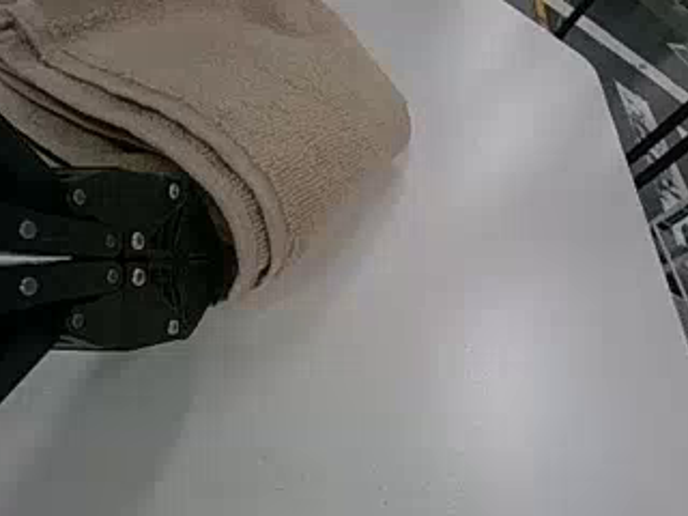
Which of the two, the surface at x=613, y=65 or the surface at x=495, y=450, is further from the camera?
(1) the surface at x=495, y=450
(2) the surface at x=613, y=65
2
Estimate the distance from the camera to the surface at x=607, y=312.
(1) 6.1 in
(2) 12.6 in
2
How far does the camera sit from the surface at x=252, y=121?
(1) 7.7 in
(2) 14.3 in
1
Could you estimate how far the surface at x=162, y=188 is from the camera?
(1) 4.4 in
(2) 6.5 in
2
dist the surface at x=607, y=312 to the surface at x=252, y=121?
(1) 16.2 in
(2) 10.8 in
2
